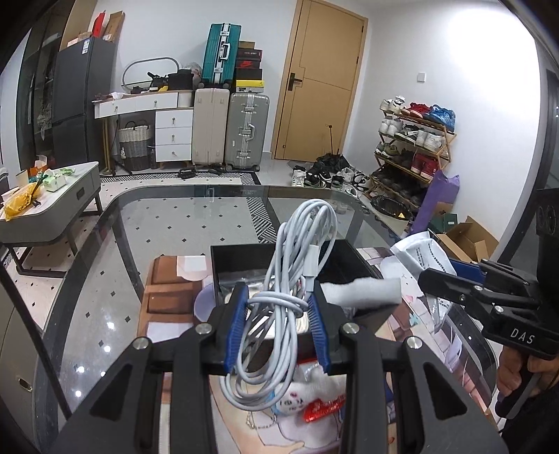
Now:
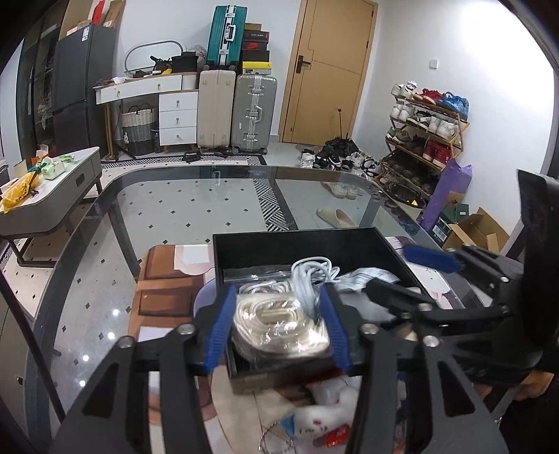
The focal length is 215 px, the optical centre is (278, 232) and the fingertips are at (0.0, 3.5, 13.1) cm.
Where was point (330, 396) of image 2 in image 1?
[305, 374]
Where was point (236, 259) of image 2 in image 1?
[230, 266]
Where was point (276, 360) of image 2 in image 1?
[267, 351]
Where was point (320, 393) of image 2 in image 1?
[297, 372]
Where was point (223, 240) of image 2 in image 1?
[220, 251]
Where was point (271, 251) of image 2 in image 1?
[263, 260]
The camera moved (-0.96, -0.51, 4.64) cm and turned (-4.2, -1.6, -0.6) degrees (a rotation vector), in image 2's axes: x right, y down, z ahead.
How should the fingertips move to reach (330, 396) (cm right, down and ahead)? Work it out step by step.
Same point in image 1: (305, 374)
Lens distortion: too large to triangulate
Estimated depth ~ 12.3 cm
Right of the camera ~ 4.0 cm
Down from the camera ~ 12.4 cm
From the fingertips = (right, down, depth) - fingertips = (4.0, 12.4, 12.3) - (0.0, 3.5, 13.1) = (4.0, 8.9, -0.8) cm
Between the fingers? no
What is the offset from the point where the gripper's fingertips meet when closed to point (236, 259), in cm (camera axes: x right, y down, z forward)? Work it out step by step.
Same point in image 1: (230, 266)
Lens distortion: too large to triangulate
Estimated depth ~ 19.9 cm
Right of the camera = (x - centre x) * depth / focal length = (236 - 278) * 19.9 / 215 = -3.9 cm
Down from the camera = (y - centre y) * depth / focal length = (259 - 232) * 19.9 / 215 = 2.5 cm
From the fingertips = (right, down, depth) - fingertips = (-3.9, 2.5, 19.9) - (0.0, 3.5, 13.1) = (-3.9, -1.0, 6.8) cm
Between the fingers? no
